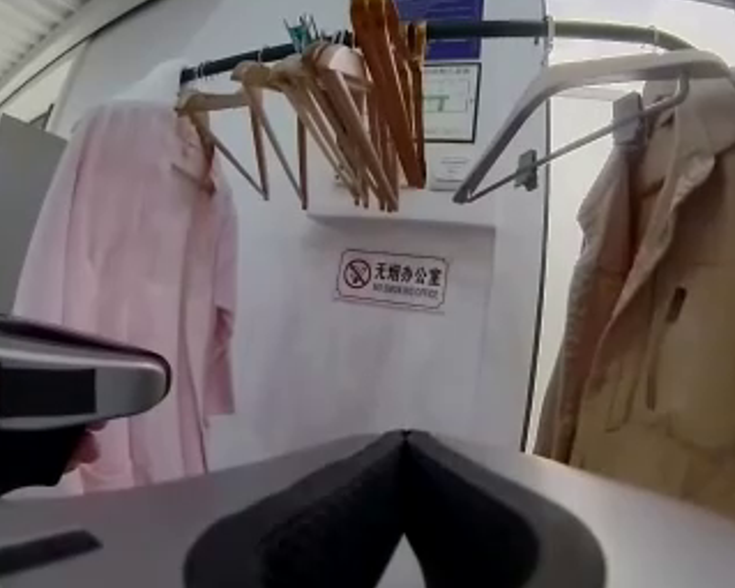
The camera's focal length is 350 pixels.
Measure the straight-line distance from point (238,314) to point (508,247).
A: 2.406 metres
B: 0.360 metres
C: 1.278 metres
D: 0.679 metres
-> D: 0.679 metres
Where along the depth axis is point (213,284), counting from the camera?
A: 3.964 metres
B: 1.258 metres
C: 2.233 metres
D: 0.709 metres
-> D: 0.709 metres
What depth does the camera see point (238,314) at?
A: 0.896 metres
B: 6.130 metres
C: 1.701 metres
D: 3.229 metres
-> A: 0.896 metres
